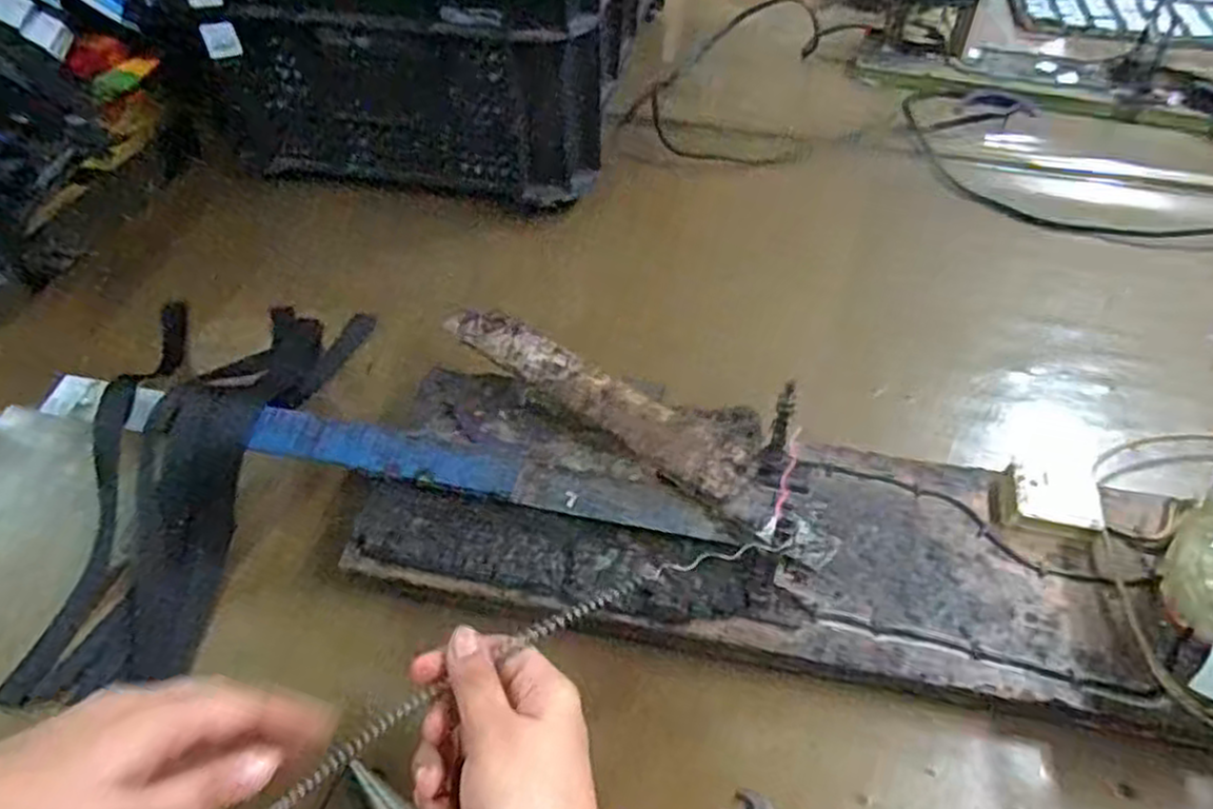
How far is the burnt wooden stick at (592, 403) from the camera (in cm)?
48.5
